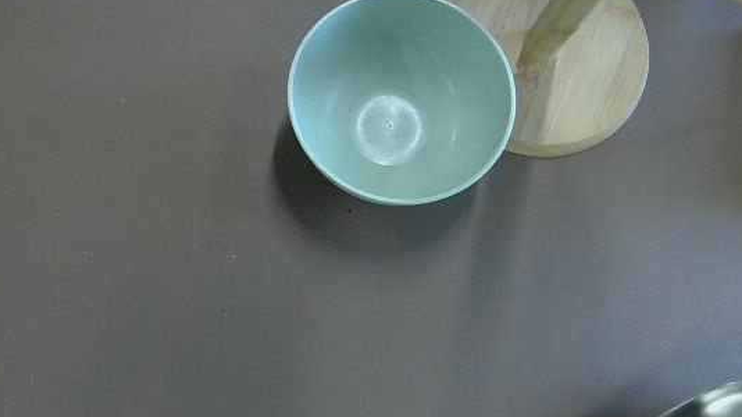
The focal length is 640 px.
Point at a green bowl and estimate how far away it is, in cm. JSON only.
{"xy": [403, 93], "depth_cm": 42.4}
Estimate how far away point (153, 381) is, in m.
0.393
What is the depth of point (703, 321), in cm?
40.9
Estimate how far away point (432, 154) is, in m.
0.413
